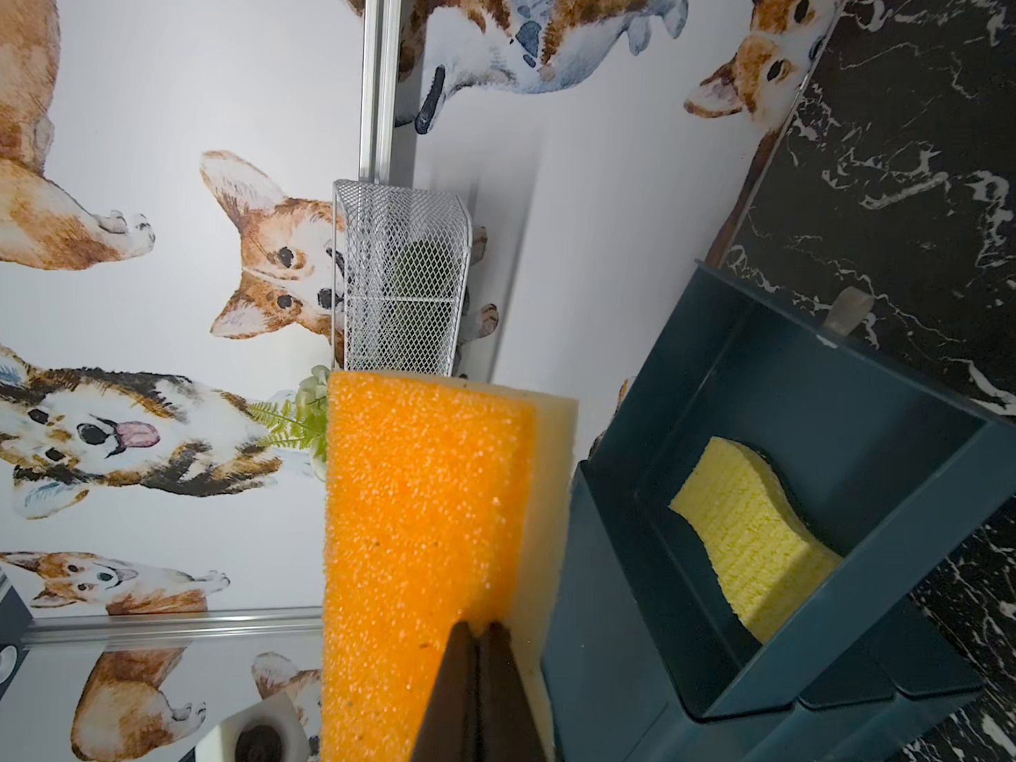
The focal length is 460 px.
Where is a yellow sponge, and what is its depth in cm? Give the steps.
Position in the image: (771, 563)
Edges: (710, 562), (787, 502)
Apparent span = sqrt((787 - 710)**2 + (562 - 502)**2) = 98 px
Physical span ~ 6.1 cm
Distance from the camera = focal length * physical span / apparent span = 460 * 6.1 / 98 = 28.6 cm
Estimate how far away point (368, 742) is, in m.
0.105
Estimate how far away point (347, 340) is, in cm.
44.0
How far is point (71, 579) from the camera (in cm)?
77.2
